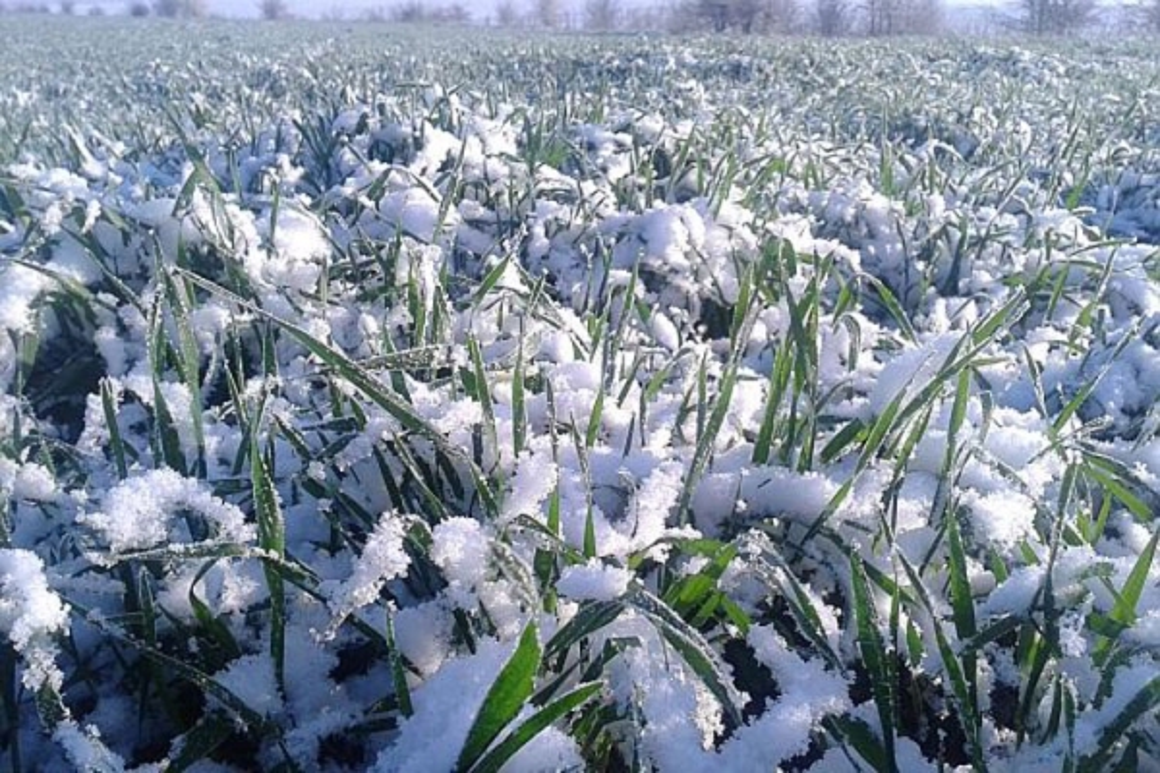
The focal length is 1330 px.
Tell me the actual length of the clump of snow on grass at pixel (161, 511). (Unit: inches)

about 2.0 inches

How far from the camera would you say the clump of snow on grass at pixel (161, 511) is? (Unit: inches)

about 16.0 inches

